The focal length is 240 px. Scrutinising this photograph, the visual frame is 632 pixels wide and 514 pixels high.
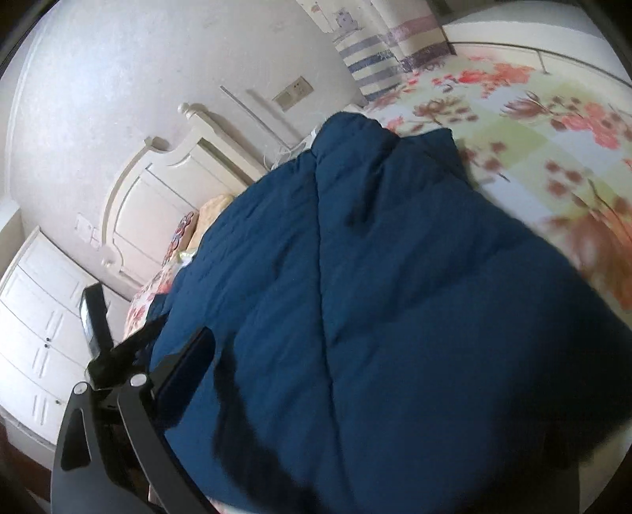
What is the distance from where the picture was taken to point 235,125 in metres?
0.974

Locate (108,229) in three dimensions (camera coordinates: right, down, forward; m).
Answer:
(-1.492, -0.224, 1.275)

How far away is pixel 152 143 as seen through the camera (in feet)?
3.178

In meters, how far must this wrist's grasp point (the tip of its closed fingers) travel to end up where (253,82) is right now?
1.112

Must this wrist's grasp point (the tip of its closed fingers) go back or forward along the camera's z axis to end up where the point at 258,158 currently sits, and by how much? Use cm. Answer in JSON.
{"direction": "forward", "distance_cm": 96.7}

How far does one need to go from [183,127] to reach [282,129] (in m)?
0.503

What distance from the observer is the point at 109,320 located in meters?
1.593

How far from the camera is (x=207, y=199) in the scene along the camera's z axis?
120.6 cm

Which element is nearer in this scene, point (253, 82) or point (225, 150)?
point (253, 82)

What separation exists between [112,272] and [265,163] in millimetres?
1671

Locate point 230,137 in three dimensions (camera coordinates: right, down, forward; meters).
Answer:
(-0.405, -0.584, 1.013)

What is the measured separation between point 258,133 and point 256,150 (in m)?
0.083

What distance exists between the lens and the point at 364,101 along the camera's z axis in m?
0.913

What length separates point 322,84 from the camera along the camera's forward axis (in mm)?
863

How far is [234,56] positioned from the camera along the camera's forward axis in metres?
0.738

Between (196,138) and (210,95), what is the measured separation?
22.0 centimetres

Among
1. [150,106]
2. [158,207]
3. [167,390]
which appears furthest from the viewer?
[158,207]

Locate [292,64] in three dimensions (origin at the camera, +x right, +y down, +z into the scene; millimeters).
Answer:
(-99, -834, 792)

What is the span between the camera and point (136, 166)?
3.290ft

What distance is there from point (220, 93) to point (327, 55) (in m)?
0.502

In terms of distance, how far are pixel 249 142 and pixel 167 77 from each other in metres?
0.565

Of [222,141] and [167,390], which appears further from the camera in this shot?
[222,141]

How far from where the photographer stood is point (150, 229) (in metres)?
1.314

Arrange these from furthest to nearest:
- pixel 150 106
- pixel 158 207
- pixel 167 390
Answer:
1. pixel 158 207
2. pixel 150 106
3. pixel 167 390

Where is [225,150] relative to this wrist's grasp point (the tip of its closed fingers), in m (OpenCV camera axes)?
(-0.420, -0.545, 0.870)

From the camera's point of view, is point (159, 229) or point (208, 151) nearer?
point (208, 151)
